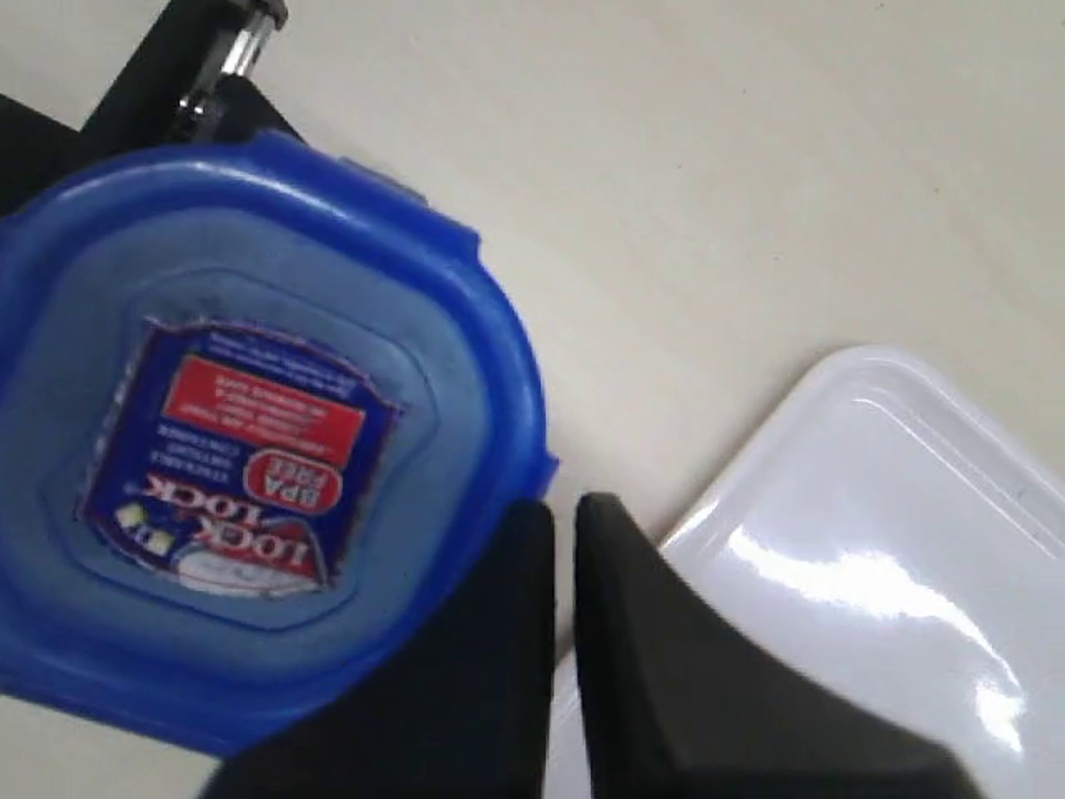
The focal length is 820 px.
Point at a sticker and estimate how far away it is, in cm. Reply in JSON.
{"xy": [242, 448], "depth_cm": 12.8}
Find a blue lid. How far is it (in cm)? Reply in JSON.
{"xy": [272, 398], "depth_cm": 12.8}
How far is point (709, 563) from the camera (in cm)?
31.2
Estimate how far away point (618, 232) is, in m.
0.325
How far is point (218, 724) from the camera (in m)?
0.125
